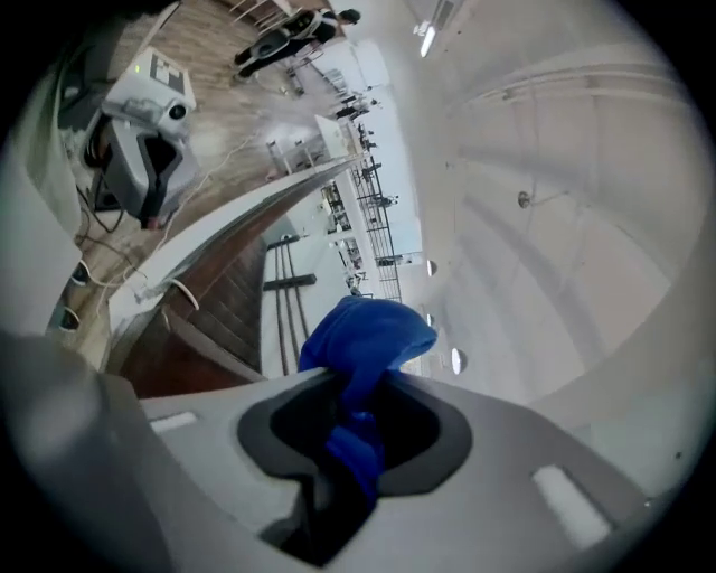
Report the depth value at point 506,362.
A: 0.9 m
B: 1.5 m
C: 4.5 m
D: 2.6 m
D
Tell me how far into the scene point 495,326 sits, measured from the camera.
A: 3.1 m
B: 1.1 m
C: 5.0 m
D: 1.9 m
A
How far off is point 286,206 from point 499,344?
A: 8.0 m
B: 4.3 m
B
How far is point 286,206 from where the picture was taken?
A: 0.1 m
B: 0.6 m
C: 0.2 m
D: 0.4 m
B
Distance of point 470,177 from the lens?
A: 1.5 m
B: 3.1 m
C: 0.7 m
B
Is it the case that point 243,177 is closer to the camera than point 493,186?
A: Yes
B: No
A
